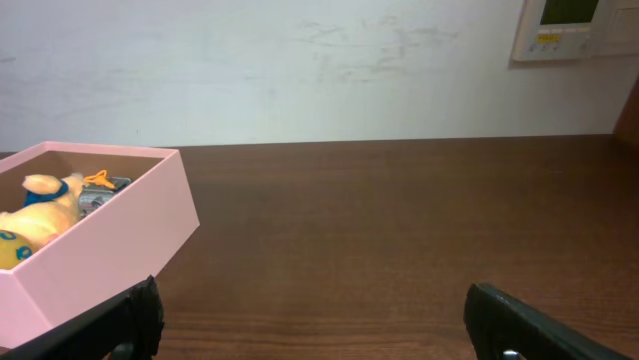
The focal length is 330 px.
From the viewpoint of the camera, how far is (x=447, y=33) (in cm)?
52.1

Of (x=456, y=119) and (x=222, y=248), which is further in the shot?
(x=456, y=119)

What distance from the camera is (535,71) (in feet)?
1.79

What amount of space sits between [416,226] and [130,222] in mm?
305

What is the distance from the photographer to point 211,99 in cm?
58.4

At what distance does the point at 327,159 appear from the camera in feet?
1.82

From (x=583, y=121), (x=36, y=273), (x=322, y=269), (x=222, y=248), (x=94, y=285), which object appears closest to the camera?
(x=36, y=273)

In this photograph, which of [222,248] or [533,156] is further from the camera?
[533,156]

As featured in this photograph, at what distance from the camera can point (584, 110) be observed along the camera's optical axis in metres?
0.58

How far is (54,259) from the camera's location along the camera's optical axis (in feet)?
0.74

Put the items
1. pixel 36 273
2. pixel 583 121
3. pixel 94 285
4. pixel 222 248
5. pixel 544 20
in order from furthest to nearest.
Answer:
pixel 583 121 > pixel 544 20 > pixel 222 248 > pixel 94 285 > pixel 36 273

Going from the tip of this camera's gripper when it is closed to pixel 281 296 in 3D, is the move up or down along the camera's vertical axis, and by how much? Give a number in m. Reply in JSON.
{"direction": "down", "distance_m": 0.075}

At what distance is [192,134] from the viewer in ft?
2.03

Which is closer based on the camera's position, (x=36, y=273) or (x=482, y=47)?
(x=36, y=273)

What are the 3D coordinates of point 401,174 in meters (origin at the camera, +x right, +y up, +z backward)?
(0.132, 0.007, -0.501)

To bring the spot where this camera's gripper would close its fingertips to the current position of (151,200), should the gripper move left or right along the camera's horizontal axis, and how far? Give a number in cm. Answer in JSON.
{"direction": "left", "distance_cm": 16.2}

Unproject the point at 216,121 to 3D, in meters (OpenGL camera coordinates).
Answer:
(-0.188, 0.107, -0.605)

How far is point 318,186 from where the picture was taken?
47.8 centimetres

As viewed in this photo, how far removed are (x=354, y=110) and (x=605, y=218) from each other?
38.6 cm

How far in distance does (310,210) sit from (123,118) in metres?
0.43

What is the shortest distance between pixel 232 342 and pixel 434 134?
50.1 centimetres

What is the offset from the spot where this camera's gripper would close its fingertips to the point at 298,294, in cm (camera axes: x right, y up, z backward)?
(-1.7, -7.4, -21.0)

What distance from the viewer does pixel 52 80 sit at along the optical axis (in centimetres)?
57.2

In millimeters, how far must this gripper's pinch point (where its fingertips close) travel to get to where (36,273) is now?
222

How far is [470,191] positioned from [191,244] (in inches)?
14.69

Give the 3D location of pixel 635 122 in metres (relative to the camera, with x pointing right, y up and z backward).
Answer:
(0.553, 0.097, -0.557)

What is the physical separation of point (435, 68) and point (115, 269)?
53.5 cm
